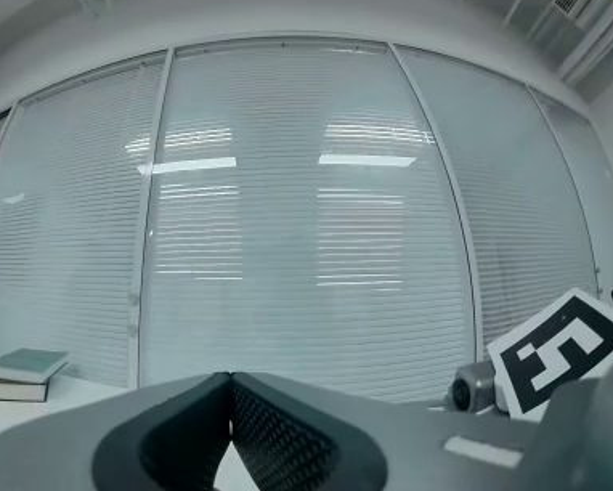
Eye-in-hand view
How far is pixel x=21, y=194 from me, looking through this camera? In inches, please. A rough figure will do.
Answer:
24 in
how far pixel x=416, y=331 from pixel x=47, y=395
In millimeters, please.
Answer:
1086 mm
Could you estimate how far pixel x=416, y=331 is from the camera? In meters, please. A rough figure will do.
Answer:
0.76 m
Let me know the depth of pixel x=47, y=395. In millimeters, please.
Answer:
316 mm
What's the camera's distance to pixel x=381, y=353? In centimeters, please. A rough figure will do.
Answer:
72 cm
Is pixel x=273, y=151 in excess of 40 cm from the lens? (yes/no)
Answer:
yes
